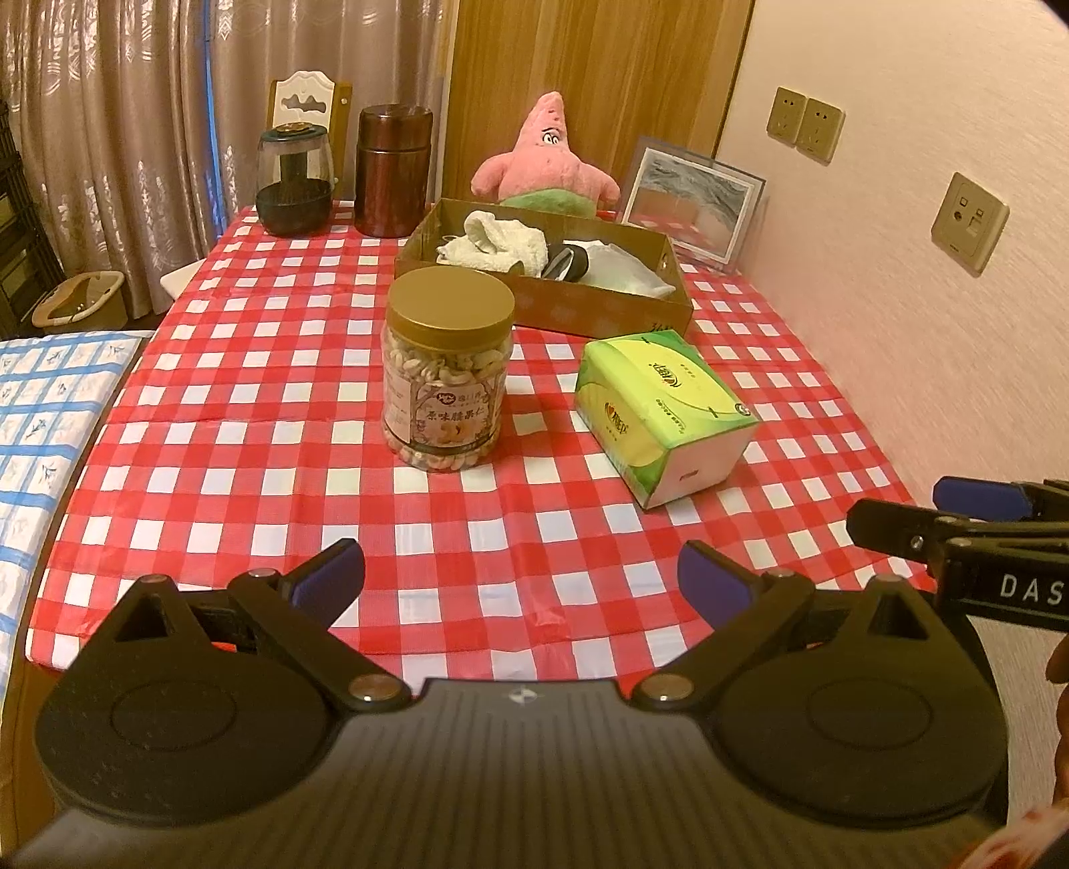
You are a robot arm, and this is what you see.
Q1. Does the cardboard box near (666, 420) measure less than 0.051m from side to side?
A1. No.

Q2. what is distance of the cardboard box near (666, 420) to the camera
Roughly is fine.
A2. 0.35m.

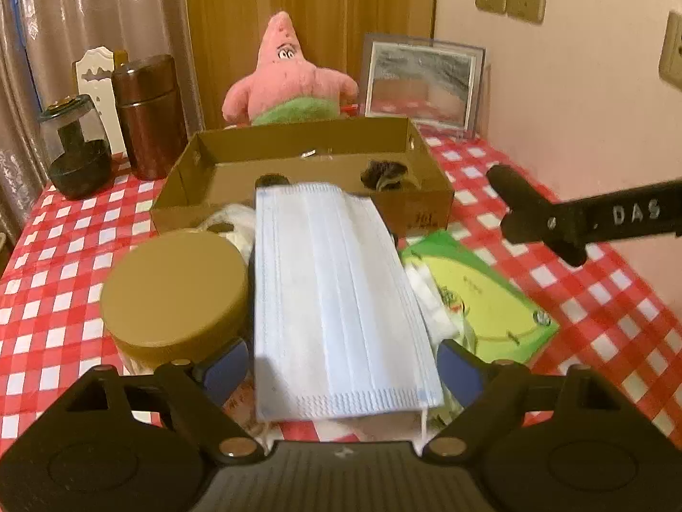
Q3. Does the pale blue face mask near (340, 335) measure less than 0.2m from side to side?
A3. Yes.

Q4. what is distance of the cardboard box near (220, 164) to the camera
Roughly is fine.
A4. 0.53m.

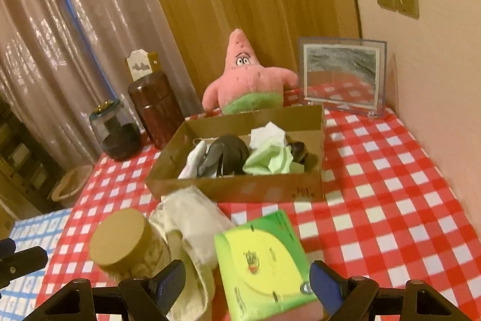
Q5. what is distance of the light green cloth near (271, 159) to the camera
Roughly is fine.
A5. 0.45m.

